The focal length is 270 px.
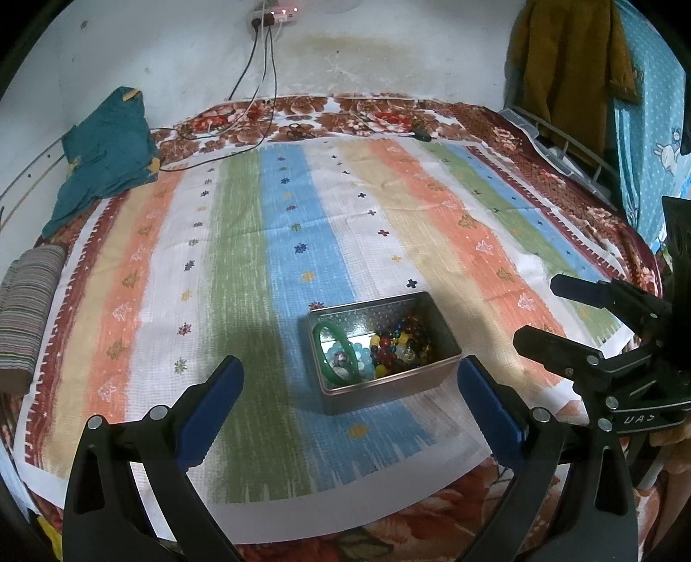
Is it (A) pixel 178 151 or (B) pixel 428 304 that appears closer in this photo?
(B) pixel 428 304

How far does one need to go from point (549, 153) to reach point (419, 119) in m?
0.646

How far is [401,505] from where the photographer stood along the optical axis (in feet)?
0.509

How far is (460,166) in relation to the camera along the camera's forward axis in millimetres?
701

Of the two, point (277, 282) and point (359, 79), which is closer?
point (277, 282)

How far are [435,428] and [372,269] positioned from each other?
246mm

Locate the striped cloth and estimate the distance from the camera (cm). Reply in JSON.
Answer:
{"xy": [302, 225], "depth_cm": 45.7}

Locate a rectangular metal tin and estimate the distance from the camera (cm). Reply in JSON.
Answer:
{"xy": [436, 376], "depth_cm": 25.4}

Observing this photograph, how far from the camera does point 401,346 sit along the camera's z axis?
1.043 ft

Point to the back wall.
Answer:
[389, 52]

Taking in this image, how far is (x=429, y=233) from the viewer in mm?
462

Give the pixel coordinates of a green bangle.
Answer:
[322, 335]

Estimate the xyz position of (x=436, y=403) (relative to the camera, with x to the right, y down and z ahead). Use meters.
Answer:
(0.095, 0.131, 0.261)

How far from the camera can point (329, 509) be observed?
164 millimetres

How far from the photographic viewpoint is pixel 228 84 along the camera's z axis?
71.8cm

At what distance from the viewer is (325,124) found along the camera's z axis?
78.9cm

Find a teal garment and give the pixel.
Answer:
(108, 151)

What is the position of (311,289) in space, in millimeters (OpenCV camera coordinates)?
(-55, 6, 369)

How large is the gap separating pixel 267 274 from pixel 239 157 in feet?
1.493

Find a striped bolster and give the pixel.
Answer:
(26,303)

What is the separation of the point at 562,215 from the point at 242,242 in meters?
0.868

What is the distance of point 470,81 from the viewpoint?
0.898 meters

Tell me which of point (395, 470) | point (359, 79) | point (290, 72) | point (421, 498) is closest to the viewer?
point (421, 498)
